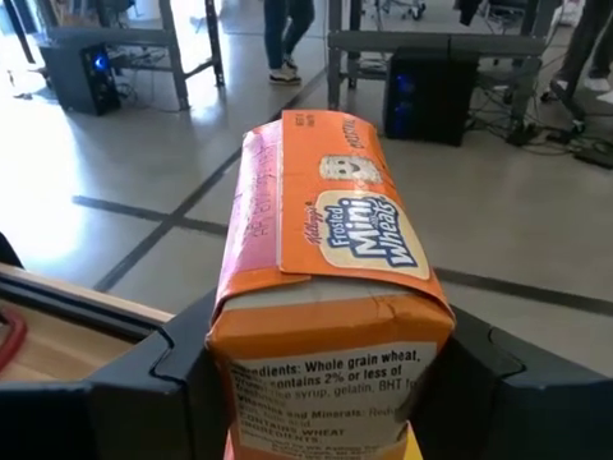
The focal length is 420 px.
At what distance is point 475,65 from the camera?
2.215m

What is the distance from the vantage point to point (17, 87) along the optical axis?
3.460m

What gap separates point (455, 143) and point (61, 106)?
2.885 m

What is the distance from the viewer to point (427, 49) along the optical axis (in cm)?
231.1

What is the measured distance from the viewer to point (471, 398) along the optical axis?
0.067 meters

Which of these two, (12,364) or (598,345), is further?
(598,345)

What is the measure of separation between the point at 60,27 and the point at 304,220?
3757 mm

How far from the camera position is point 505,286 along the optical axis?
1611mm

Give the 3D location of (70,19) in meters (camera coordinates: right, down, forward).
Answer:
(-1.819, -1.623, 3.051)

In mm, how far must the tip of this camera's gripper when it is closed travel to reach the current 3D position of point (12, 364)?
371

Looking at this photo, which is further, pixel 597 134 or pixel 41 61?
pixel 41 61

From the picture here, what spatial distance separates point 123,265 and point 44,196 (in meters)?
0.864

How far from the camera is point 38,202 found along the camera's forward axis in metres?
2.101

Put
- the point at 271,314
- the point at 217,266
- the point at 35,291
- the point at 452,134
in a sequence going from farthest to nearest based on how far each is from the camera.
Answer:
the point at 452,134
the point at 217,266
the point at 35,291
the point at 271,314

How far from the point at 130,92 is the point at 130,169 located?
1105 mm

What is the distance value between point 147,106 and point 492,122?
8.029 feet

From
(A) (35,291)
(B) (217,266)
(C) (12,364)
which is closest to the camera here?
(C) (12,364)

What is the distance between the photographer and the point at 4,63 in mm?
3668

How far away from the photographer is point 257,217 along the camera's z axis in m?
0.083

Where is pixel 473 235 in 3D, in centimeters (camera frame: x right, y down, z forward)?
(72.5, 2.4, 185.9)

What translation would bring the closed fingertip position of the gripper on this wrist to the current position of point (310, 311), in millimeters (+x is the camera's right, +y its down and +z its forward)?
(-3, -4, -43)

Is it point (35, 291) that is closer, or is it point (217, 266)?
point (35, 291)

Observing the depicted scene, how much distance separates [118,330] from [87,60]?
3.061 meters

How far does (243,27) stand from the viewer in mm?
4746

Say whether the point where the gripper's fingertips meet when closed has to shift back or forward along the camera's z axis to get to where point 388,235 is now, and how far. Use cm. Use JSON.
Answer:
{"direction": "back", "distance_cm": 3.2}

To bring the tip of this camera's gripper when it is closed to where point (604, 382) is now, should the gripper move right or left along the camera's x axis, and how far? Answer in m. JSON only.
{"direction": "right", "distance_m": 0.027}

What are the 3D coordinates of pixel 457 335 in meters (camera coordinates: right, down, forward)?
(0.026, 0.018, 0.073)
